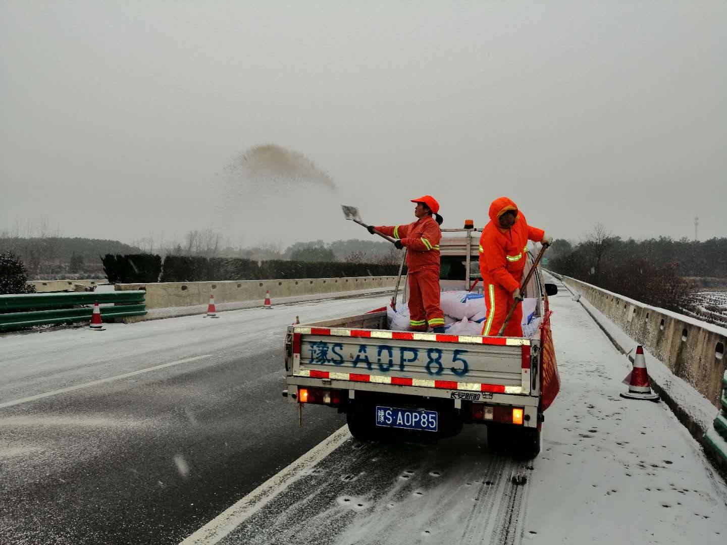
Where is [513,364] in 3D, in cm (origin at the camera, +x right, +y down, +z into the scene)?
(103, 63, 380)

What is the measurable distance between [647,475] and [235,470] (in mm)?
3256

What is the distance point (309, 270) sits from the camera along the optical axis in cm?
3975

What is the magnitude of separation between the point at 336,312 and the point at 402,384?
1517 cm

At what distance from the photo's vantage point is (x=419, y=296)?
6168 millimetres

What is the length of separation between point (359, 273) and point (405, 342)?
4509cm

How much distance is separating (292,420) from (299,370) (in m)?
1.55

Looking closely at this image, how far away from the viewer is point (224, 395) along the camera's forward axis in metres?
6.84

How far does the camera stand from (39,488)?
4.01 meters

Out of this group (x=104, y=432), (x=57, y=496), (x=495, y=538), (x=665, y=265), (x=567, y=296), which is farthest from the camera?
(x=665, y=265)

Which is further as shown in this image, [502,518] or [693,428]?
[693,428]

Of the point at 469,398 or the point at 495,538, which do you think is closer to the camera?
the point at 495,538

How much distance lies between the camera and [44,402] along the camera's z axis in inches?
256

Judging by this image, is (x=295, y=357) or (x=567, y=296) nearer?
(x=295, y=357)

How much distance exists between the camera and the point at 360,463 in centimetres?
456

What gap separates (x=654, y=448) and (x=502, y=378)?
2.20m

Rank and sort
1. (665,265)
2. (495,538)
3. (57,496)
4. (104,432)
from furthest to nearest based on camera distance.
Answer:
(665,265), (104,432), (57,496), (495,538)

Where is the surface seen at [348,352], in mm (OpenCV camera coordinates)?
(-120, 627, 4293)

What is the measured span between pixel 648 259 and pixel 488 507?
7390 centimetres

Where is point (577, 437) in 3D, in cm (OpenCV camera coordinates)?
(206, 159, 530)

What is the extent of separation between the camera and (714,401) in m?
5.67

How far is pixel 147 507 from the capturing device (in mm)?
3725

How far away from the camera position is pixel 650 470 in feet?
14.6
